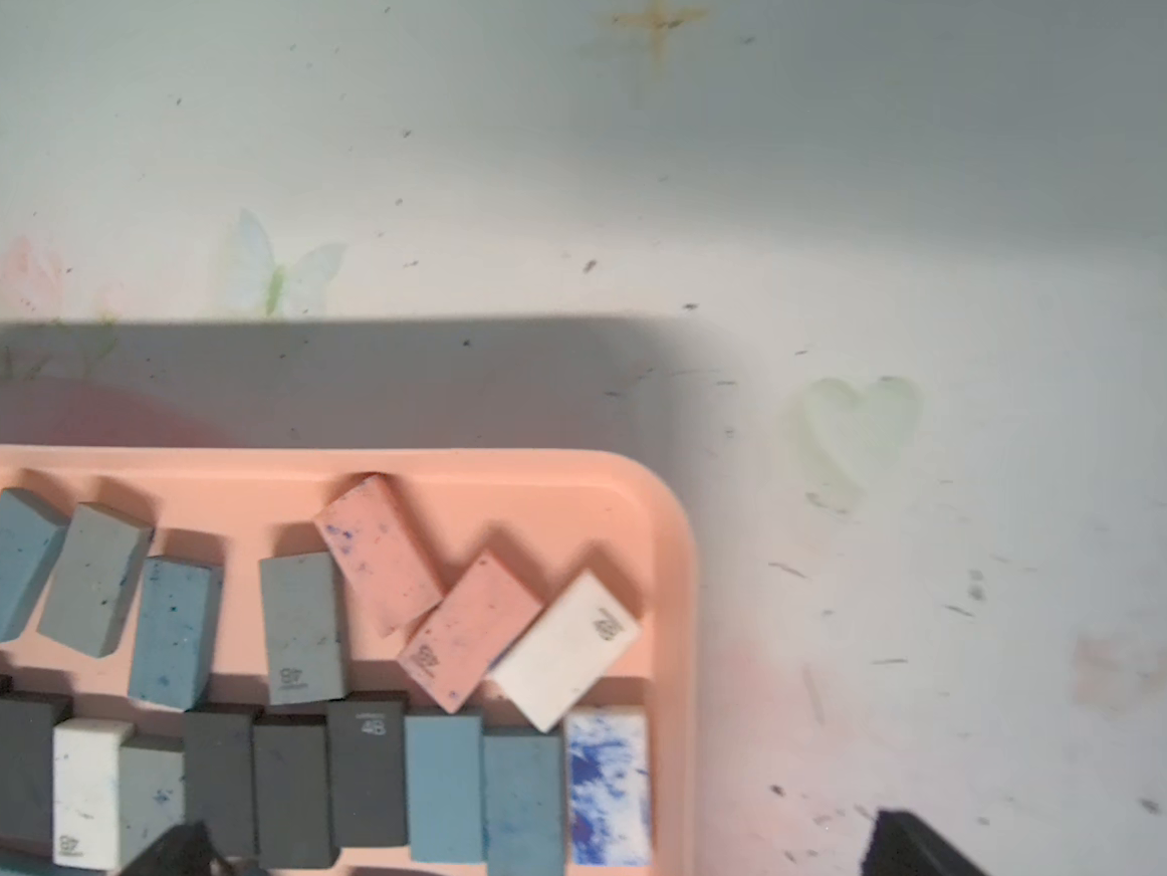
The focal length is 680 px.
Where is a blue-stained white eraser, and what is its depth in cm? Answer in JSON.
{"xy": [606, 733], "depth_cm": 21.2}
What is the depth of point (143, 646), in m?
0.229
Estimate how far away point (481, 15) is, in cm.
23.0
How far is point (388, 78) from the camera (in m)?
0.234
